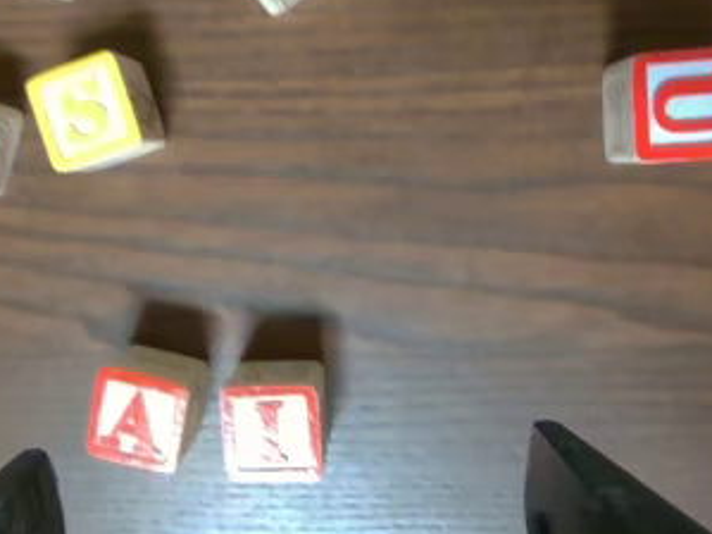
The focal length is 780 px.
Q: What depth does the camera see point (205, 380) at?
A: About 26.4 centimeters from the camera.
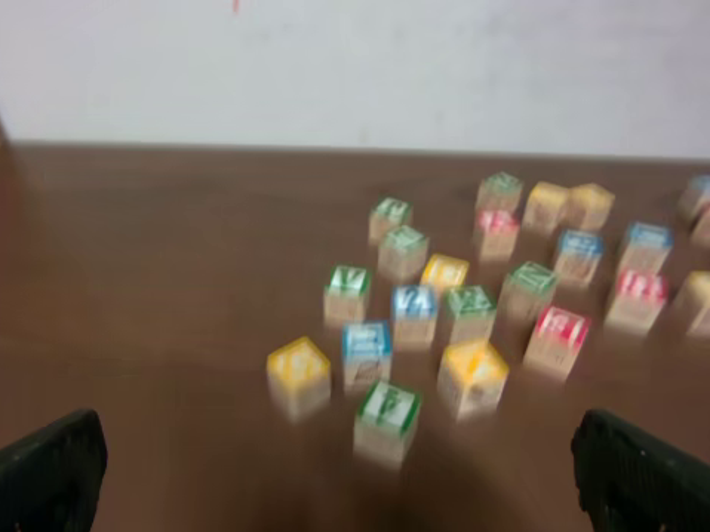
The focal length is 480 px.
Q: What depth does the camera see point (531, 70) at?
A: About 53.5 centimeters from the camera.
